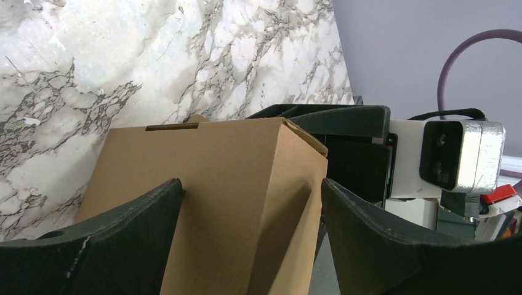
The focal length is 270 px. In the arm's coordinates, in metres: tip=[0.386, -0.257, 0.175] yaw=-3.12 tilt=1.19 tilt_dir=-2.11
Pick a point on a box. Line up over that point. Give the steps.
Box: at (247, 164)
Going straight down, the gripper lands at: (250, 184)
Error right in the image ≈ -0.016 m
Error up in the image ≈ 0.011 m
Image right, in the arm's axes = (cos(yaw), sin(yaw)) = (cos(-3.12), sin(-3.12)) = (-1.000, -0.022)
Image up, in the arm's axes = (-sin(yaw), cos(yaw)) = (0.022, -1.000)
Move = error right × image right + error up × image up = -0.016 × (-1.000, -0.022) + 0.011 × (0.022, -1.000) = (0.016, -0.011) m
Goal = tip + move = (0.386, -0.257) + (0.016, -0.011) = (0.402, -0.268) m
Distance to move = √(0.016² + (-0.011)²) = 0.019 m
Lined up to begin with (within 0.02 m)? 0.019 < 0.02, so yes
